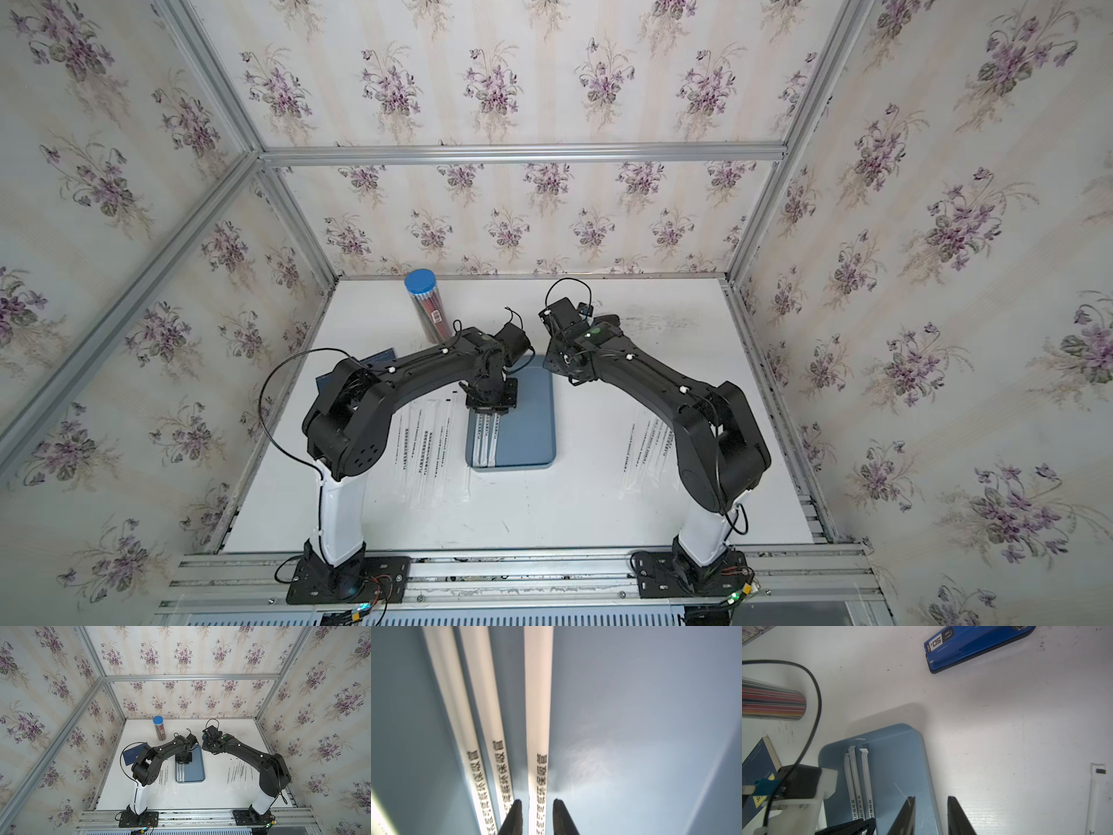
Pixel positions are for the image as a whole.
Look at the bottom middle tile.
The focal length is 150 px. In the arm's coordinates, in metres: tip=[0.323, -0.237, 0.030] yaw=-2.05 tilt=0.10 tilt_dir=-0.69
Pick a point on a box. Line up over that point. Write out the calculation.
Box: at (633, 680)
Spot straight below the gripper: (541, 796)
Error right in the picture: about 0.045 m
Error up in the picture: about 0.071 m
Picture right, in the arm's axes = (cos(yaw), sin(yaw)) = (cos(-2.05), sin(-2.05)) = (-0.461, -0.887)
Picture up, in the arm's axes = (-sin(yaw), cos(yaw)) = (0.887, -0.461)
Move = error right * picture right + error up * picture up = 0.045 * (-0.461, -0.887) + 0.071 * (0.887, -0.461) = (0.042, -0.073) m
Target = tip + move = (0.323, -0.237) + (0.042, -0.073) = (0.365, -0.310) m
Distance to move = sqrt(0.042^2 + (-0.073)^2) = 0.084 m
Lined up already (within 0.02 m)? 0.084 >= 0.02, so no
